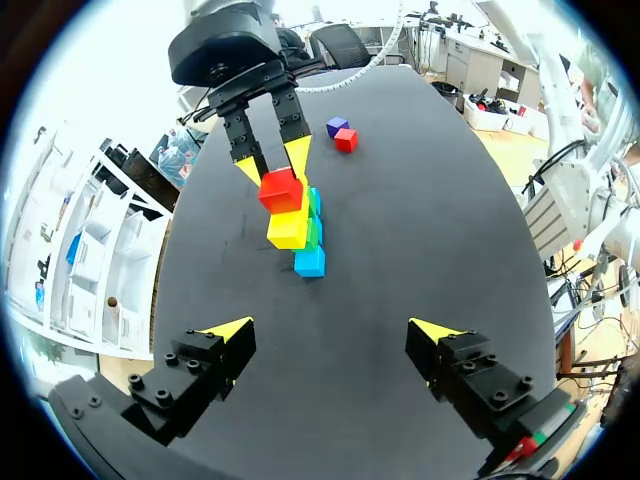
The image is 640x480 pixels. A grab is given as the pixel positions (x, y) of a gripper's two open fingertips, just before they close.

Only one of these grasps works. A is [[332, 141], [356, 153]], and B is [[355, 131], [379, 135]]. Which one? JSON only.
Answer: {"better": "A", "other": "misses"}

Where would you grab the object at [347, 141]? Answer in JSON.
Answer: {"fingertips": [[335, 152], [360, 137]]}

